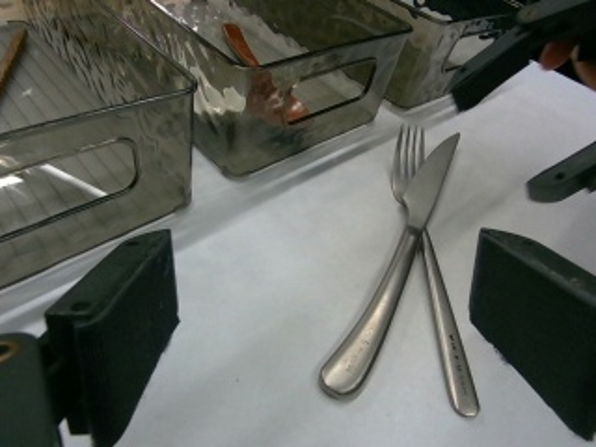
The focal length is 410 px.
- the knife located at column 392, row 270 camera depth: 22 cm
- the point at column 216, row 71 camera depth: 21 cm
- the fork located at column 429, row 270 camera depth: 23 cm
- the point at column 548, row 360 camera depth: 8 cm
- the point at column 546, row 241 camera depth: 28 cm
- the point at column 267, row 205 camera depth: 25 cm
